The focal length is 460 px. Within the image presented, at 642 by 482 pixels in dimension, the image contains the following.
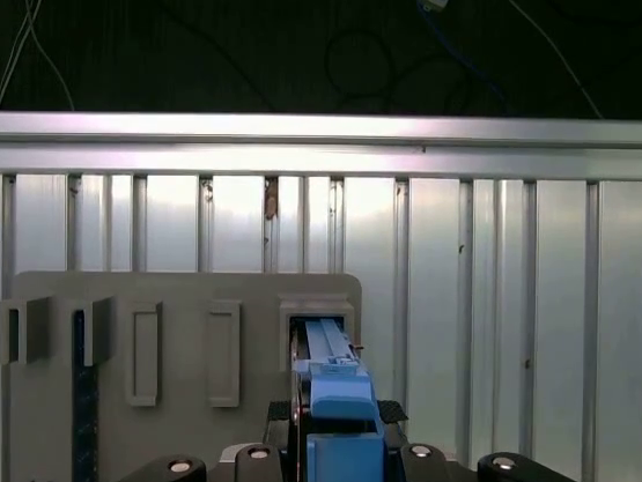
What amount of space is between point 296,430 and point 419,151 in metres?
0.195

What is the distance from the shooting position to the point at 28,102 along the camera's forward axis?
108.9 cm

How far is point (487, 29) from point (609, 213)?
1017mm

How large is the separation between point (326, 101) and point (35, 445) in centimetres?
100.1

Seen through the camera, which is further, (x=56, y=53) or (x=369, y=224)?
(x=56, y=53)

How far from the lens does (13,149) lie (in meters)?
0.272

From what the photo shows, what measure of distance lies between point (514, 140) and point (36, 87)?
3.895 ft

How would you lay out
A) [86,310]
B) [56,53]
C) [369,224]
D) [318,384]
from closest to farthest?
[318,384], [86,310], [369,224], [56,53]

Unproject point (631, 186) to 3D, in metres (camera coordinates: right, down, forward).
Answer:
(0.193, -0.034, 0.292)

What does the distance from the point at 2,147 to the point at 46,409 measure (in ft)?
0.529

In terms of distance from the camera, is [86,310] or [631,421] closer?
[86,310]

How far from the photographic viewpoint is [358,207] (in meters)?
0.283

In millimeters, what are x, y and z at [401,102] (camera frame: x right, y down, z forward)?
(199, -341, 1139)

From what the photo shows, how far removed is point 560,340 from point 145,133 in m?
0.286

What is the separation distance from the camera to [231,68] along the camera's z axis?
111.7cm

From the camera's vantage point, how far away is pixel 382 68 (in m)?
1.133

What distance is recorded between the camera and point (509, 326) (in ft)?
0.942

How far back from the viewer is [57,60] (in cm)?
109.3

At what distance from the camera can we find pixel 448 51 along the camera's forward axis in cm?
114.0

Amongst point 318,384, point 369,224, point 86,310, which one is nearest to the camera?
point 318,384

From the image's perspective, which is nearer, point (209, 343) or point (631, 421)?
point (209, 343)

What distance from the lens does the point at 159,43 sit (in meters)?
1.107

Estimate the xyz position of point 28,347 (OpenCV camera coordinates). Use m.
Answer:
(-0.161, 0.058, 0.243)
